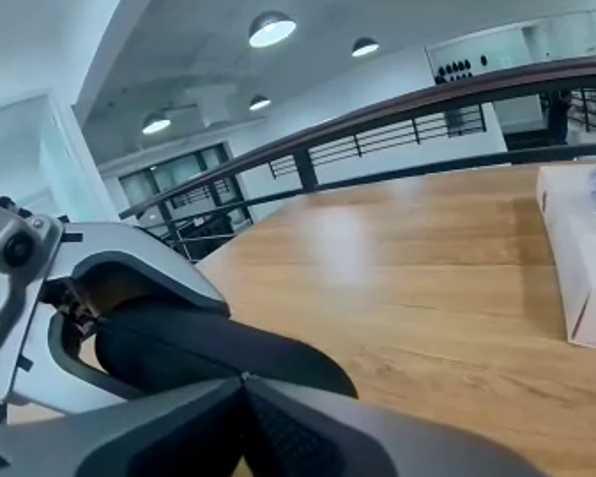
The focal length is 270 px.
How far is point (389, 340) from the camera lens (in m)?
0.254

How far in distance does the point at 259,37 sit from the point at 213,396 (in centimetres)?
312.4

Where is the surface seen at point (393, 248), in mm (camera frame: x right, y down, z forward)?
(150, 15, 421)

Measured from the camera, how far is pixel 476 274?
0.988 feet

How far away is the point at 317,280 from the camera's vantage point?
0.403m

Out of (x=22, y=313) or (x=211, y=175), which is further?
(x=211, y=175)

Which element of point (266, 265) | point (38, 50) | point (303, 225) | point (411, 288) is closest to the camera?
point (411, 288)

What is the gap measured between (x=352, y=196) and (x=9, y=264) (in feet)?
2.448

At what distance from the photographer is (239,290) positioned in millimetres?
439

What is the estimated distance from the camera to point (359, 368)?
9.16 inches

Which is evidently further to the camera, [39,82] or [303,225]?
[39,82]

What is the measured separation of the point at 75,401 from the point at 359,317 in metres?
0.276

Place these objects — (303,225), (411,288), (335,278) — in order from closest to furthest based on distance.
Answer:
(411,288), (335,278), (303,225)

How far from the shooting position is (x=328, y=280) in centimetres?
39.2

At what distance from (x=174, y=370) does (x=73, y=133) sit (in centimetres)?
271.4

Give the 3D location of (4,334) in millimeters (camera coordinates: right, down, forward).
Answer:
(-136, 46, 75)

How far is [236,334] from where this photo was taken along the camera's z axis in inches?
4.76

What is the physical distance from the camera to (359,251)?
44.6cm

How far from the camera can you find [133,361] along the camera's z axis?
0.107 meters

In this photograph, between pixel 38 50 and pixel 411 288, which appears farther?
pixel 38 50

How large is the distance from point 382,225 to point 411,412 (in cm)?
37.7

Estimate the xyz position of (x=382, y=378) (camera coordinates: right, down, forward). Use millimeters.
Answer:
(76, 119, 215)
